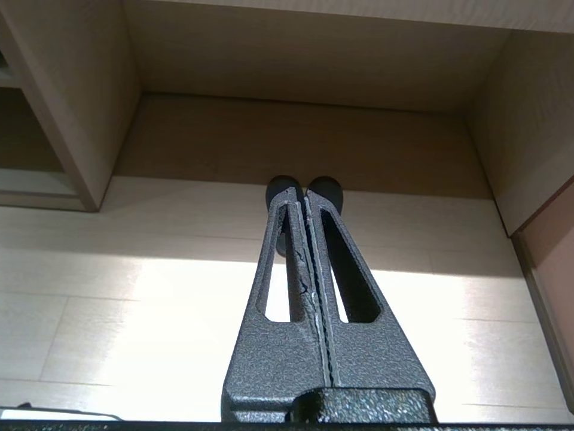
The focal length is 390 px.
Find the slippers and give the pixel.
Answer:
(330,187)

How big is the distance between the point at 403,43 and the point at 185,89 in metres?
0.732

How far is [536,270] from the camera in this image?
1.015 metres

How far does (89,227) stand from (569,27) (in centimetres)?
111.4

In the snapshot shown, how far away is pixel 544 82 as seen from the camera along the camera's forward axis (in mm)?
992

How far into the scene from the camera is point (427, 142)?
4.345 ft

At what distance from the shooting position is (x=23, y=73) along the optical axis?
69.9cm

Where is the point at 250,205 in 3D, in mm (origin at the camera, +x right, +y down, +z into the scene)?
(-108, -29, 1114)

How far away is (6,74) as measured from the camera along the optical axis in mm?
719

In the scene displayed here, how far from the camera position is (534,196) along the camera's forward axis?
1010mm

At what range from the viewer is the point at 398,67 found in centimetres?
126.1

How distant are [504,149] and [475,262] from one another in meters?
0.349

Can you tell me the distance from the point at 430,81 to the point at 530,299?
737mm

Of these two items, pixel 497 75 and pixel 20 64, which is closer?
pixel 20 64

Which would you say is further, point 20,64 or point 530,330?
point 530,330

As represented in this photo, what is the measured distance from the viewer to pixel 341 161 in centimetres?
123.8

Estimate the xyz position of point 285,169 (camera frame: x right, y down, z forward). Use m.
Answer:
(-0.008, -0.144, 1.202)

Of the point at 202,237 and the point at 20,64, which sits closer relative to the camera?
the point at 20,64
